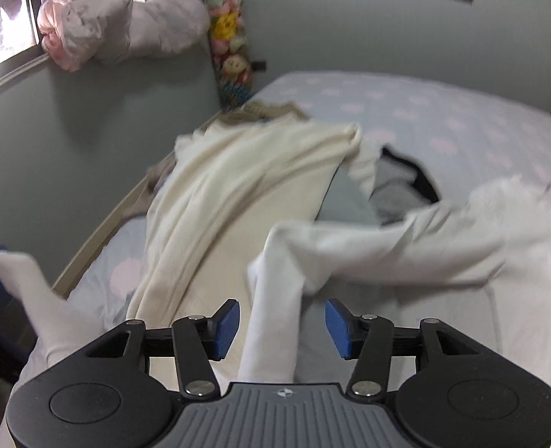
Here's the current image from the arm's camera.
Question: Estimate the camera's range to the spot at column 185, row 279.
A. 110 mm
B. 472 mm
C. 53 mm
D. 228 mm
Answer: D.

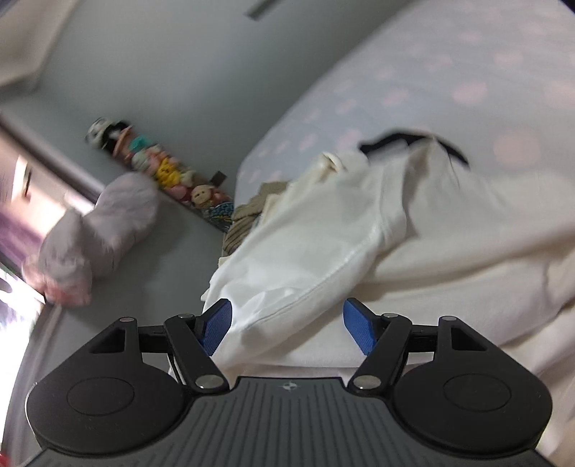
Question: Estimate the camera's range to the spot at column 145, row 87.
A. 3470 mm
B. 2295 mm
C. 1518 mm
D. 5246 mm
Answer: C.

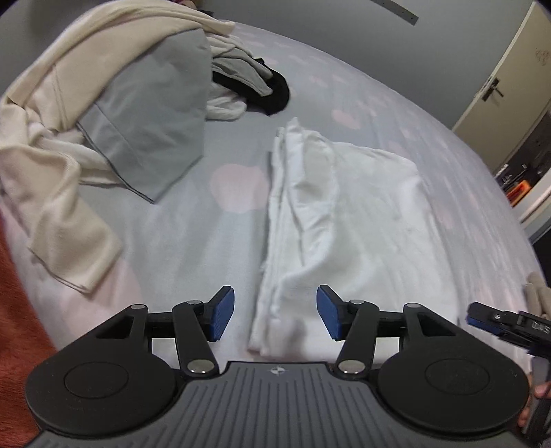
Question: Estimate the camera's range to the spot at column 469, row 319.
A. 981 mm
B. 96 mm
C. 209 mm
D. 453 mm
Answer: C.

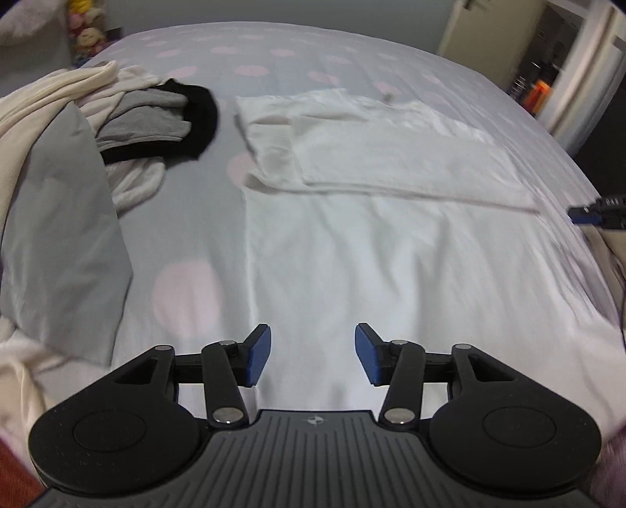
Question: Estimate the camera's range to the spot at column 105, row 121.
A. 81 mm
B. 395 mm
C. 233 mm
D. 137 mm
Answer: C.

